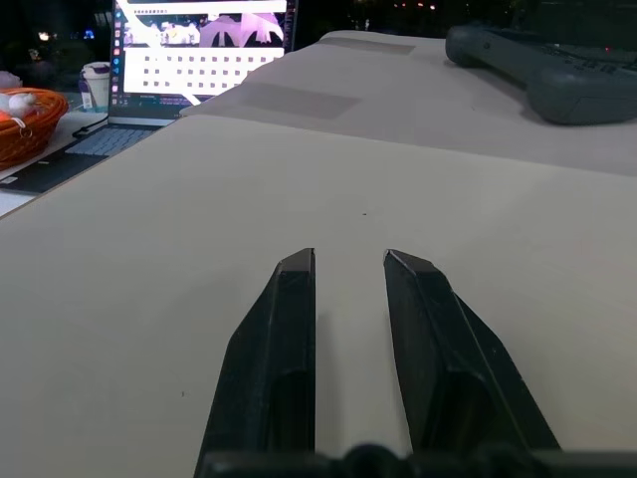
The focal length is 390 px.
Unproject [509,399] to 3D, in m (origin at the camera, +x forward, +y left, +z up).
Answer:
(0.061, -0.030, -0.025)

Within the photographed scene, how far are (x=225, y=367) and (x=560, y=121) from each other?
267 mm

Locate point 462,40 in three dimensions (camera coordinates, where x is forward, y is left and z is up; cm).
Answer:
(36.6, -13.5, 18.9)

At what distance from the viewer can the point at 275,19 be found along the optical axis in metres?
0.609

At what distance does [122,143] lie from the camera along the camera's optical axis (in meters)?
0.574

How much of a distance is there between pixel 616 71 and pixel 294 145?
204 mm

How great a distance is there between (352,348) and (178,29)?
69.0cm

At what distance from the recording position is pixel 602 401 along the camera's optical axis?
0.319ft

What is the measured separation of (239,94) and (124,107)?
0.487m

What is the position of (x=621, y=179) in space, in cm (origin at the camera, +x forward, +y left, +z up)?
(18.9, -14.7, 3.0)

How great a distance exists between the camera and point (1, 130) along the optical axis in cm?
46.7

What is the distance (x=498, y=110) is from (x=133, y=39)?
62.0 centimetres

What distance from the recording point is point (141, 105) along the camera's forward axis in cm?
68.0

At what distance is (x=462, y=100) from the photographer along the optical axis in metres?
0.295

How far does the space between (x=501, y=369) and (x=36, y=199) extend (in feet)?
0.673

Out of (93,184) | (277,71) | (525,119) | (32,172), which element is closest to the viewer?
(93,184)

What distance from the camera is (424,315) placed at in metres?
0.071

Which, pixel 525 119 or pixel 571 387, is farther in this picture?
pixel 525 119

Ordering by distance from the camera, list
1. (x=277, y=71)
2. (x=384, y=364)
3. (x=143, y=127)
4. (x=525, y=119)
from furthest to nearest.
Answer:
(x=143, y=127), (x=277, y=71), (x=525, y=119), (x=384, y=364)

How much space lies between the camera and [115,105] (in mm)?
686

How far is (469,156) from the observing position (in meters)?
0.213

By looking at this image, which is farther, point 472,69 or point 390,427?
point 472,69

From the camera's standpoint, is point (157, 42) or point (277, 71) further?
point (157, 42)
